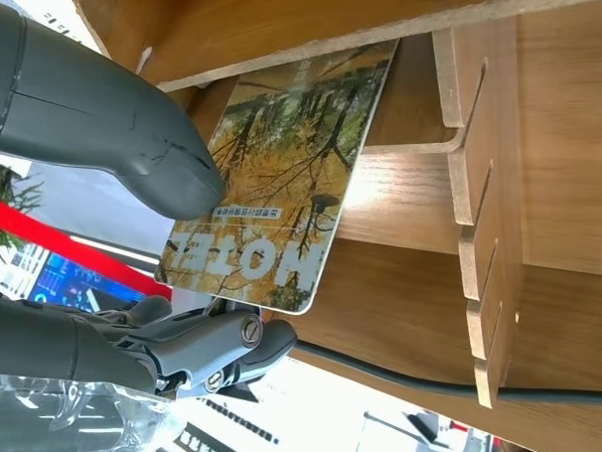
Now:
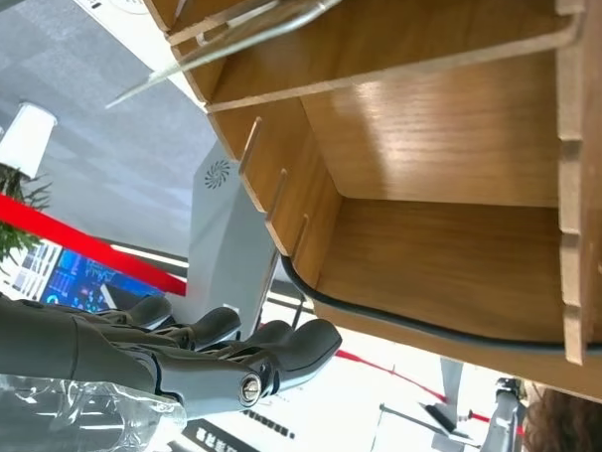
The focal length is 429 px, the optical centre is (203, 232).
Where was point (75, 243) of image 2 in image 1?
[62, 248]
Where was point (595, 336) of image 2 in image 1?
[508, 381]
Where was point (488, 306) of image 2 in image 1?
[424, 347]
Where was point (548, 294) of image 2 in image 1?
hidden
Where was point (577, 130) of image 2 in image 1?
[468, 218]
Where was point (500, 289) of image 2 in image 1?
[435, 332]
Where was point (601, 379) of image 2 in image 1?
[512, 421]
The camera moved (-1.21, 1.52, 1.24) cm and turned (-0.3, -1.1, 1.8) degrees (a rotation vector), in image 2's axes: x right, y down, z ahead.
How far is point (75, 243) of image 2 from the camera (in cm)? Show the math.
Match in image 1: (62, 248)
Lens distortion: small
With the camera's turn undone = (62, 248) rotated by (0.3, 1.1, -1.8) degrees = (72, 250)
Parallax in y = 250 - 243 = 7 px, too small to triangulate
Estimated depth ≈ 97.2 cm
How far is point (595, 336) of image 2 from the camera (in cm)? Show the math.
Match in image 1: (508, 381)
Lens distortion: small
With the camera's turn undone = (508, 381) rotated by (0.3, 1.1, -1.8) degrees = (525, 371)
Parallax in x = 525 - 595 = -70 px
Pixels from centre = 525 - 203 = 322 px
Depth = (focal length × move right - pixels from centre × move ahead) / parallax = (429 × (-1.21) - 322 × 1.24) / (-70) = (-519.09 - 399.28) / (-70) = -918.37 / (-70) = 13.1 cm
